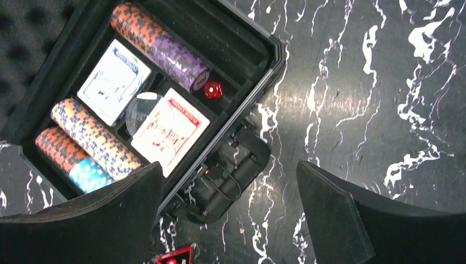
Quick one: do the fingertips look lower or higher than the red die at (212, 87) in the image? lower
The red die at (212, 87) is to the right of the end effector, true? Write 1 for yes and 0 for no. 0
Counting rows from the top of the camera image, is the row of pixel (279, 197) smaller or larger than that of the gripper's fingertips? larger
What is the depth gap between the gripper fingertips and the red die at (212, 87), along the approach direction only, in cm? approximately 14 cm
